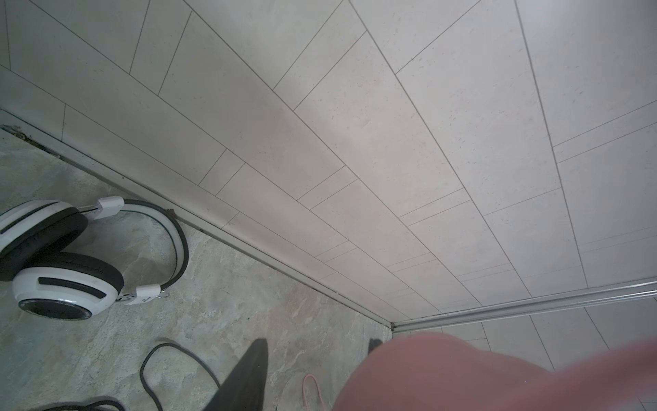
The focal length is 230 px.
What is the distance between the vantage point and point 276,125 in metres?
0.356

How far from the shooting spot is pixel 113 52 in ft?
0.978

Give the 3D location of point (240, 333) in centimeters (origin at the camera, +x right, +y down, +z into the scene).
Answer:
(-16.2, 22.5, 48.5)

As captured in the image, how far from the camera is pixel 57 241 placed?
28.6 cm

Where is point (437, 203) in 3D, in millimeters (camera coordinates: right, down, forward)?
(236, -27, 447)

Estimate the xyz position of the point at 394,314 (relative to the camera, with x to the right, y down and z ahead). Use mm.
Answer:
(305, 356, 909)

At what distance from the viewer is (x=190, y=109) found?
348 mm

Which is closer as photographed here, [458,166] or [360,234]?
[458,166]

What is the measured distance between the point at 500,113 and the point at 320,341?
1.976ft

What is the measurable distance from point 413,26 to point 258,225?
0.445m

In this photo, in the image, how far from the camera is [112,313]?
14.00 inches

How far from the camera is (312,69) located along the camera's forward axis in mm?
294

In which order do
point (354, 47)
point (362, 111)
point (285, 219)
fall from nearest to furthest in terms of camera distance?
point (354, 47) → point (362, 111) → point (285, 219)

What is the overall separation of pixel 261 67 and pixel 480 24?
0.253m

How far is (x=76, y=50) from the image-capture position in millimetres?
299

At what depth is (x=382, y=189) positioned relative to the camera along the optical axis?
1.429 ft

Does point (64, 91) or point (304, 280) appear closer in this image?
point (64, 91)

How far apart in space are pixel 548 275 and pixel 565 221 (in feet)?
0.742

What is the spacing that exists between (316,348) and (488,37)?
0.651m

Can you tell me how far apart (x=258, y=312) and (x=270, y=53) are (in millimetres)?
473

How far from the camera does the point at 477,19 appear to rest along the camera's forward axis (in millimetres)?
242

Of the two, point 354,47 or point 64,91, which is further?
point 64,91

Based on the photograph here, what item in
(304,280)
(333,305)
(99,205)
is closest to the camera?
(99,205)
